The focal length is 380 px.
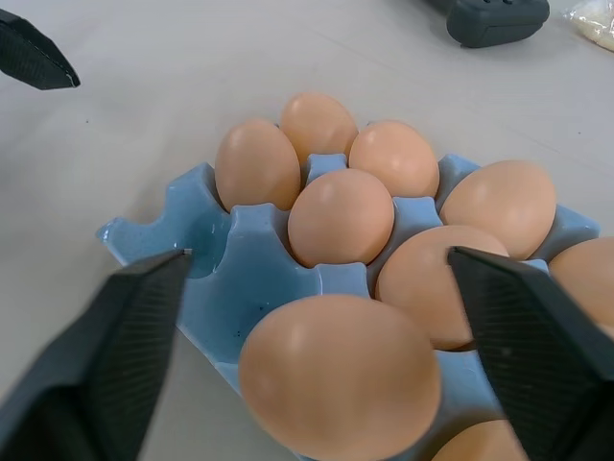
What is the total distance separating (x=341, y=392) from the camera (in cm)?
8.3

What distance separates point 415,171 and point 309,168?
1.93 inches

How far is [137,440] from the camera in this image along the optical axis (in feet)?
0.225

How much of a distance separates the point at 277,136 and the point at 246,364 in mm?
109

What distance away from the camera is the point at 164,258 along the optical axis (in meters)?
0.087

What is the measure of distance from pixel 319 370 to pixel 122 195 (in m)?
0.151

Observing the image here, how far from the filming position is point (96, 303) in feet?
0.220

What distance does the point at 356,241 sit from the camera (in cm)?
14.5

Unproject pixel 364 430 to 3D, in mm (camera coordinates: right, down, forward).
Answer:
(14, 44, 82)

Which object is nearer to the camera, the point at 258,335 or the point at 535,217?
the point at 258,335

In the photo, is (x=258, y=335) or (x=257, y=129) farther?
(x=257, y=129)

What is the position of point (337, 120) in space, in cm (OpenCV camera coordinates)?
(1.8, -5.5, 19.0)

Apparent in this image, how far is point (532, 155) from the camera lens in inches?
9.26

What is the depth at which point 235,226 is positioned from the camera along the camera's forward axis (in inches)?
5.76

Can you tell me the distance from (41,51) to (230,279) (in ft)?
0.434

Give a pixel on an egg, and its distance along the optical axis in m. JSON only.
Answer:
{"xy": [341, 390], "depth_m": 0.084}

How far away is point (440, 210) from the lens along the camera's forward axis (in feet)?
0.581
